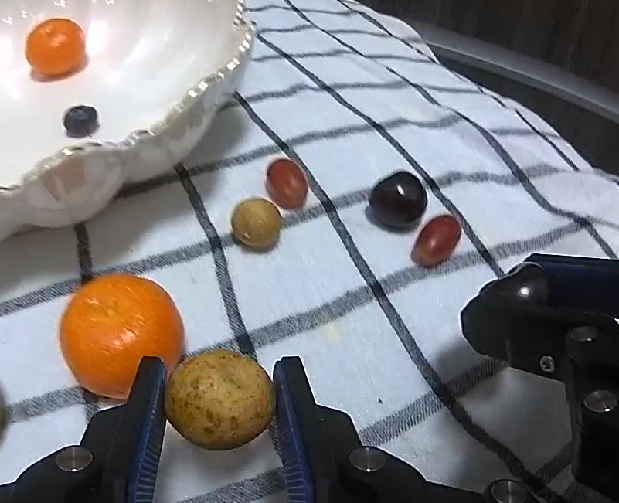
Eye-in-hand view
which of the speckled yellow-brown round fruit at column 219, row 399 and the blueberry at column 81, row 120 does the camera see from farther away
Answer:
the blueberry
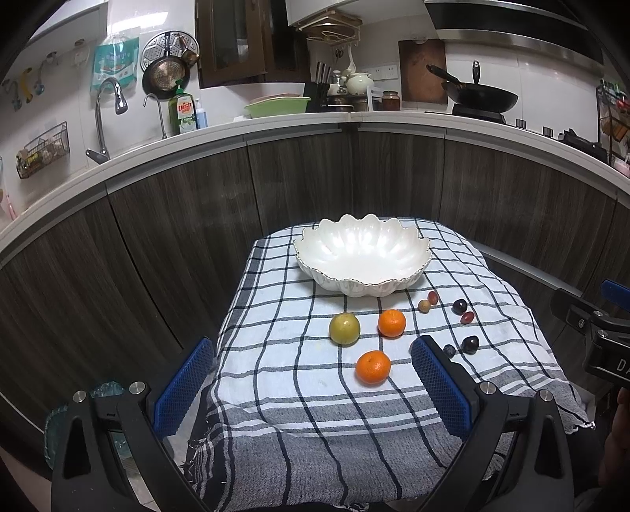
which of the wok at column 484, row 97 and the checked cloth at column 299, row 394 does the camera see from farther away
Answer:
the wok
